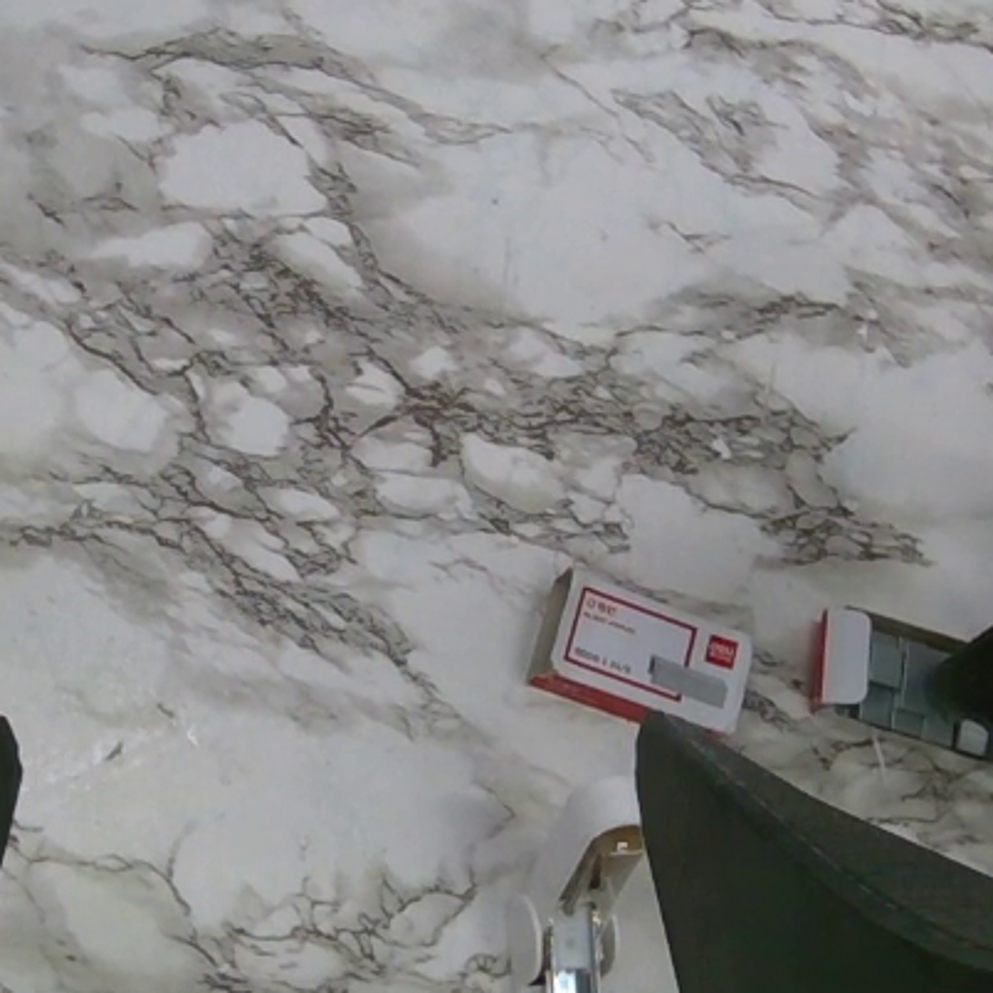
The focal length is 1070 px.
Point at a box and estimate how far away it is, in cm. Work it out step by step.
Location: (641, 653)
Opposite edges: (541, 624), (744, 696)
Span in pixels = sqrt((744 - 541)^2 + (696 - 624)^2) = 215 px
Real span: about 7.2 cm
Depth = focal length * real span / span in pixels = 1070 * 7.2 / 215 = 35.8 cm
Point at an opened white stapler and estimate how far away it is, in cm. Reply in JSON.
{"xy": [576, 986], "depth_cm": 31.7}
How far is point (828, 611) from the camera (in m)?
0.375
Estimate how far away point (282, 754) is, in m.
0.337
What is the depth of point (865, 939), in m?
0.082
